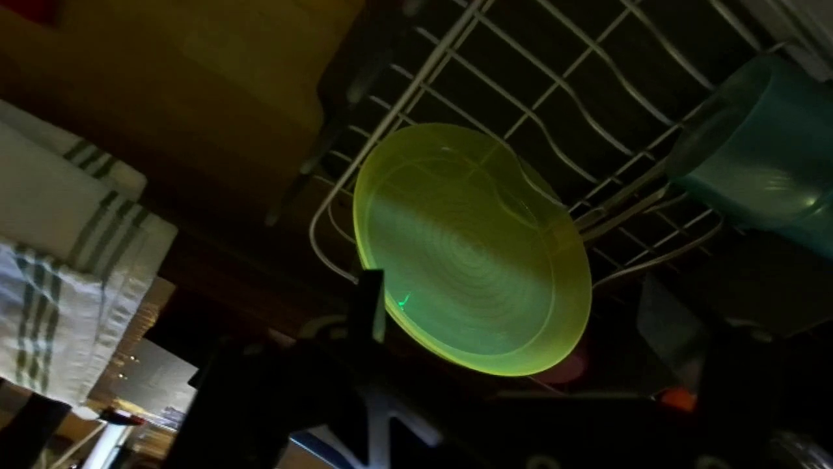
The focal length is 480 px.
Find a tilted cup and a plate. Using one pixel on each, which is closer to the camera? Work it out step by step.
Tilted cup: pixel (761, 157), depth ≈ 26.2 cm
Plate: pixel (468, 254), depth ≈ 32.8 cm
Comparison: 26.2 < 32.8
Closer: tilted cup
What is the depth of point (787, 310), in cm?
33.4
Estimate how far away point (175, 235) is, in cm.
35.2
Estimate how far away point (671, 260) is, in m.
0.42
